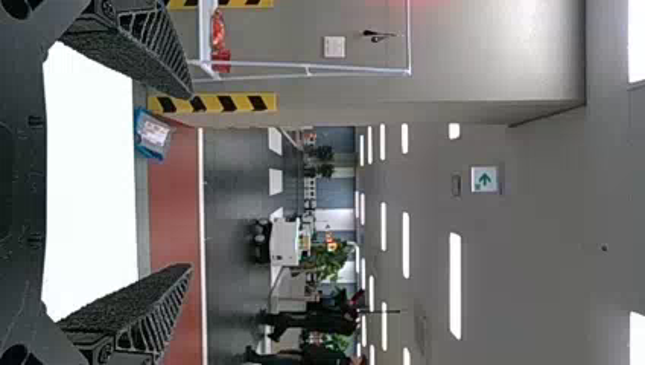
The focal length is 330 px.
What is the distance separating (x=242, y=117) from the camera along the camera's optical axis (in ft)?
7.603

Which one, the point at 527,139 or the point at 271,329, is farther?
the point at 271,329

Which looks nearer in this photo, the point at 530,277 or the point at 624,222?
the point at 624,222

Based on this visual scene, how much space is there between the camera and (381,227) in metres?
8.814

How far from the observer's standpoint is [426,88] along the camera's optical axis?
6.525ft

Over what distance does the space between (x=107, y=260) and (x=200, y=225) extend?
260.5 centimetres

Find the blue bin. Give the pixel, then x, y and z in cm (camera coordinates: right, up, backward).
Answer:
(152, 136), at (-97.1, 25.8, -187.6)

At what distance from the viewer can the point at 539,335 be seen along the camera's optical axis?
2.466m

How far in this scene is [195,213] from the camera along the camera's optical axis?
2817 millimetres

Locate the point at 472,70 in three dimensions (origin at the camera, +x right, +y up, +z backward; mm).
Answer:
(906, 669, -1984)

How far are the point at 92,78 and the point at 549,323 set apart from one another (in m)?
2.955

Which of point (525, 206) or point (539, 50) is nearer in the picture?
point (539, 50)

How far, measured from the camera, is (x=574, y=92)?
1980 mm

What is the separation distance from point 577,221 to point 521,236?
2.036ft

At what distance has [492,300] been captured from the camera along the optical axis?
3.136 m

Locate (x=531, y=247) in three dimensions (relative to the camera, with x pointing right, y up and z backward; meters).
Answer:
(1.626, -0.514, -2.543)

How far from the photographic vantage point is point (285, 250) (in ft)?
16.322

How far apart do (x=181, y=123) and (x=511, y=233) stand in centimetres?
287.7
